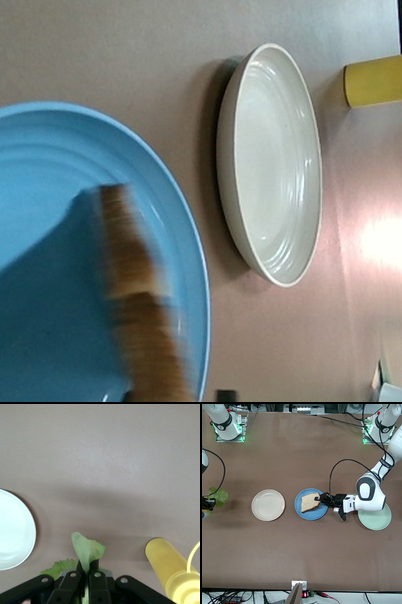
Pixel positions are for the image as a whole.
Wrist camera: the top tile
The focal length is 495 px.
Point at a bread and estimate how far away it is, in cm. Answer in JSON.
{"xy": [143, 344], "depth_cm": 14.4}
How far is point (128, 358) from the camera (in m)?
0.14
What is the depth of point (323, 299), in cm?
61.0
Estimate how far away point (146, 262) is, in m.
0.16
